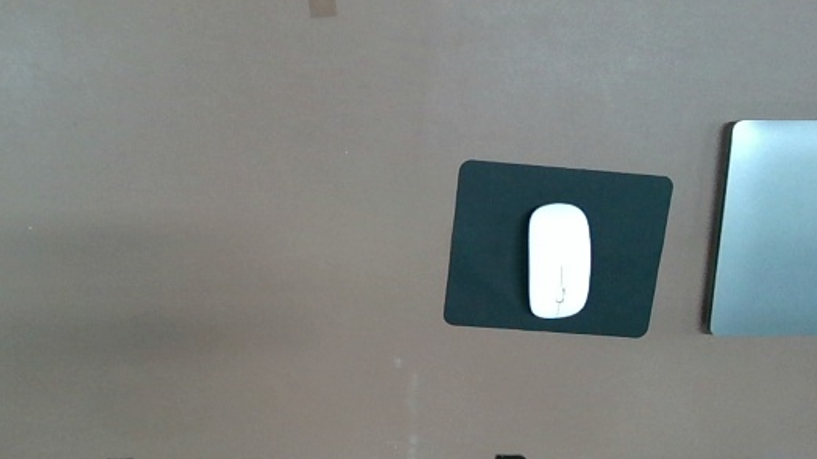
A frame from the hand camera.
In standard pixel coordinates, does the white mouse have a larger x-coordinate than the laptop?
No.
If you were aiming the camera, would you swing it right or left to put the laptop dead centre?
Right.
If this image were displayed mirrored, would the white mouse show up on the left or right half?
Left.
